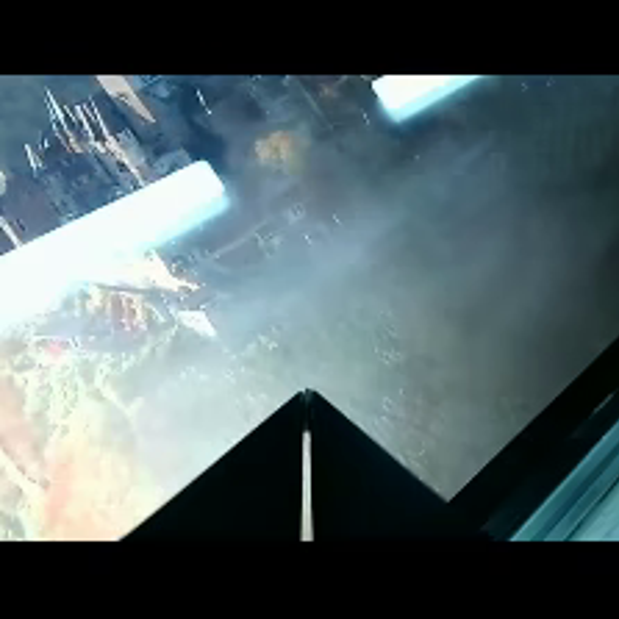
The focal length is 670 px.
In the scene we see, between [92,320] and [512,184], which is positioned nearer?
[92,320]

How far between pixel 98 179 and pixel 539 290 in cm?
42.7

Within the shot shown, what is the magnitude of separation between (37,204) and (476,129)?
1.434ft

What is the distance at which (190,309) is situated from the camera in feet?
1.745

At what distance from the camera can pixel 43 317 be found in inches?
19.30

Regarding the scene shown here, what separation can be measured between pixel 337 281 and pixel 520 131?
0.949 ft

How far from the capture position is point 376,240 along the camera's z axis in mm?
614

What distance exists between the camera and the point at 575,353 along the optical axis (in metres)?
0.660

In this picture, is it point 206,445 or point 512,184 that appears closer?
point 206,445

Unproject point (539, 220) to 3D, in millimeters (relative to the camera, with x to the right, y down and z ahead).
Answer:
(236, -91, 691)

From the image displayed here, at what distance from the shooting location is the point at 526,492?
0.598 m

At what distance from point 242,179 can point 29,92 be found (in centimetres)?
18.5

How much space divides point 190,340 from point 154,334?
0.093ft

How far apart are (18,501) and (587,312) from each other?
21.53 inches

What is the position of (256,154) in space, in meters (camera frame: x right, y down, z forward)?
(-0.047, -0.139, 0.595)

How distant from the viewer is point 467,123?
27.32 inches

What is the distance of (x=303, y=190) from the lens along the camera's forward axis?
60.2cm

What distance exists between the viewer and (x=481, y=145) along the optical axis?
0.692m

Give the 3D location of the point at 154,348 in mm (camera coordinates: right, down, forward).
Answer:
(-120, 30, 513)

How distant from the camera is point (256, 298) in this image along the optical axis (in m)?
0.556
